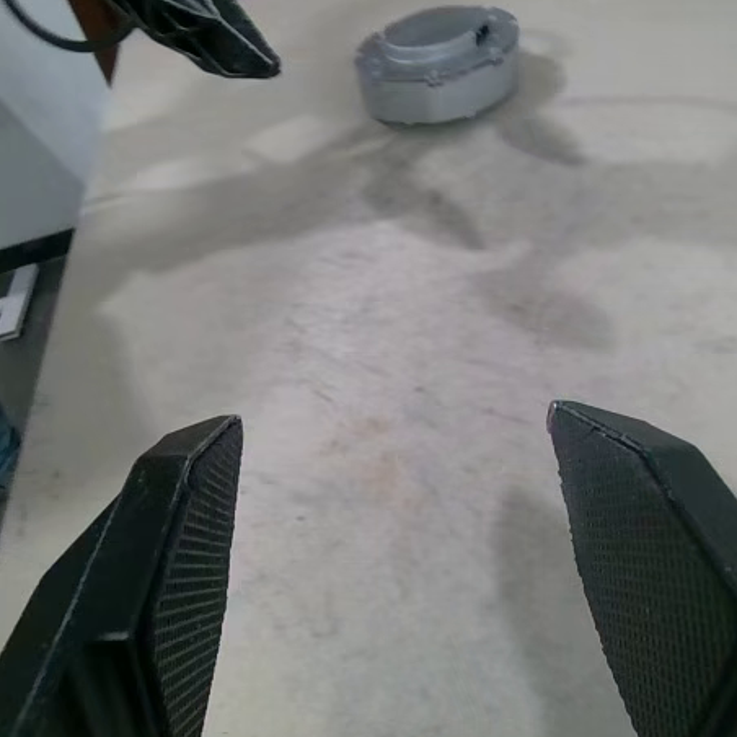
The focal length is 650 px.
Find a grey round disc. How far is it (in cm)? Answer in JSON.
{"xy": [441, 62], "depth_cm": 31.1}
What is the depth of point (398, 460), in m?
0.20
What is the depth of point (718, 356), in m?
0.20
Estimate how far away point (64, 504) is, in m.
0.22
